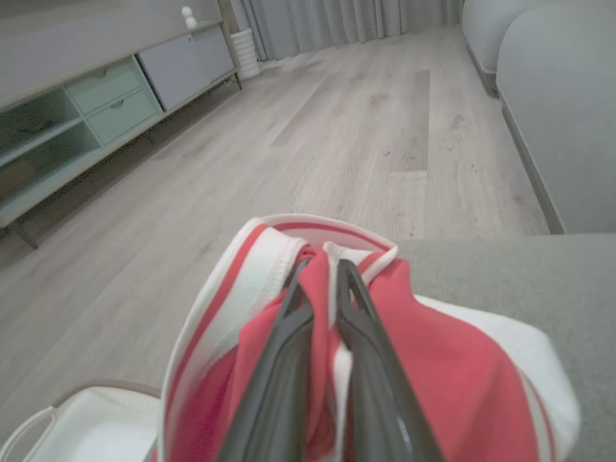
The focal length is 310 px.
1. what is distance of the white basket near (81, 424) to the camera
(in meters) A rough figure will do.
0.5 m
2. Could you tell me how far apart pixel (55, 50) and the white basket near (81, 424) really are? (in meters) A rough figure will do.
2.0 m
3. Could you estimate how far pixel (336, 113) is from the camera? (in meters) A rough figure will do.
1.7 m
